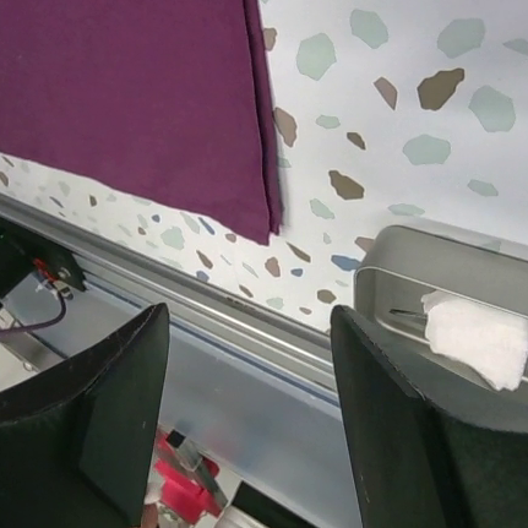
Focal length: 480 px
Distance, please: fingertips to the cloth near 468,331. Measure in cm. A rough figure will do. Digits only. 15
